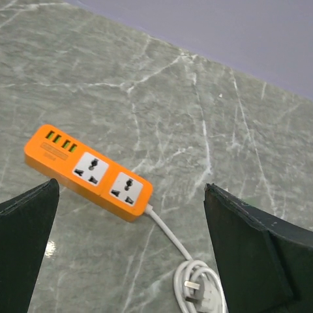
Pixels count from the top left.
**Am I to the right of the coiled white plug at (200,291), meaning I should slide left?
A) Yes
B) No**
B

